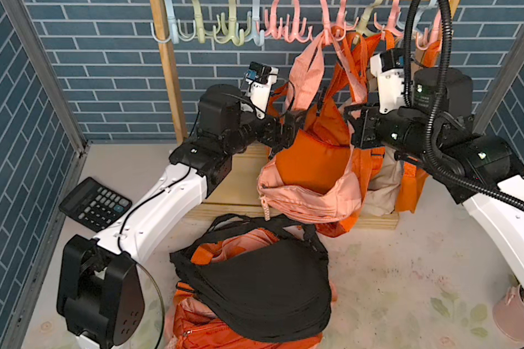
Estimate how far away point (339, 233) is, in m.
0.905
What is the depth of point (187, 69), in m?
1.066
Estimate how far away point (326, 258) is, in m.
0.957
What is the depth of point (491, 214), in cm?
47.2
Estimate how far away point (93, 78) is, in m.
1.092
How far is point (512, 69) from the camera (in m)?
1.056
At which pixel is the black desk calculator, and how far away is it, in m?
(90, 204), 1.057 m
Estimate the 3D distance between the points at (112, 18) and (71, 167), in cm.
49.2
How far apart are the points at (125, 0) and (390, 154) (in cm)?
69.9
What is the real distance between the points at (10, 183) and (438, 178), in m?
0.890
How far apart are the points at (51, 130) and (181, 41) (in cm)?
56.3
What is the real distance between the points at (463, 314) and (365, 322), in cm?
22.5
